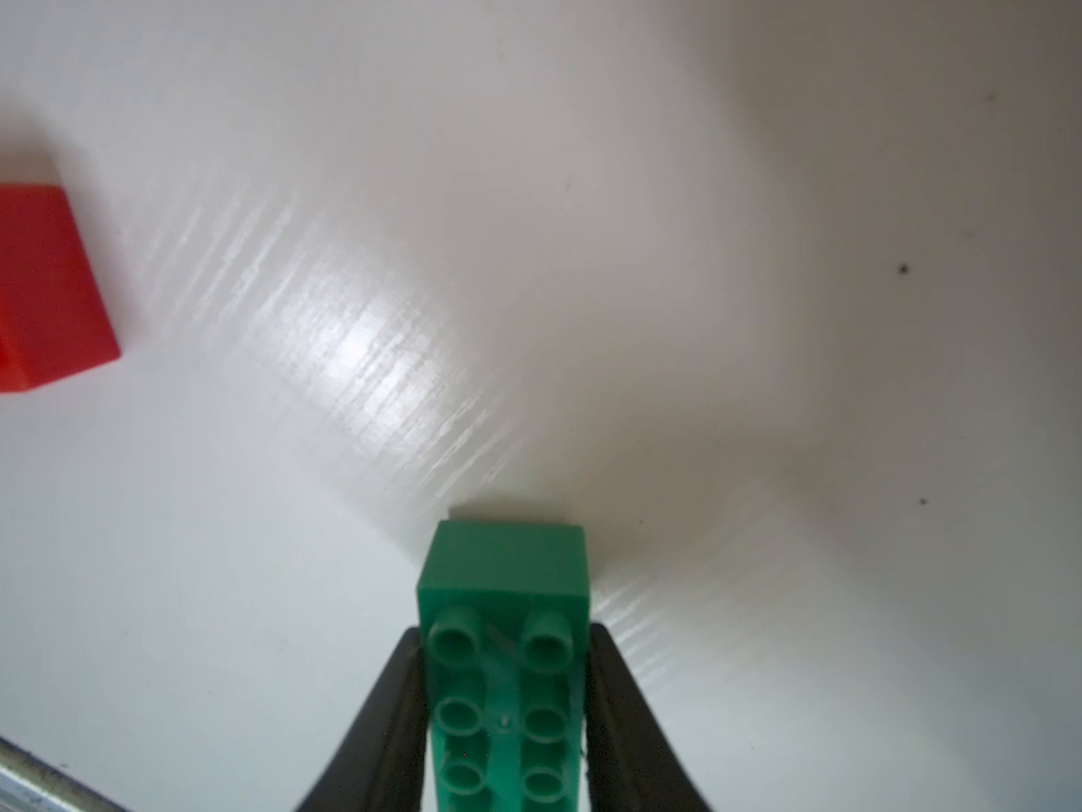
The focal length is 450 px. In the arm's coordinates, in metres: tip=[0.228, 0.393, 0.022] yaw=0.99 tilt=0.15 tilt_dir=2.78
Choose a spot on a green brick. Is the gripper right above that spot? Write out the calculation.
Green brick: at (504, 576)
Where the gripper would land: (497, 659)
Gap right in the image ≈ 0.002 m
Gap up in the image ≈ 0.023 m
Image right, in the arm's axes = (cos(yaw), sin(yaw)) = (cos(0.99), sin(0.99)) = (0.549, 0.836)
Image up, in the arm's axes = (-sin(yaw), cos(yaw)) = (-0.836, 0.549)
Move = gap right × image right + gap up × image up = 0.002 × (0.549, 0.836) + 0.023 × (-0.836, 0.549) = (-0.018, 0.014) m
New position = tip + move = (0.228, 0.393) + (-0.018, 0.014) = (0.210, 0.407) m
Distance to move = √((-0.018)² + 0.014²) = 0.023 m
Lined up (within 0.02 m)? 0.023 ≥ 0.02, so no
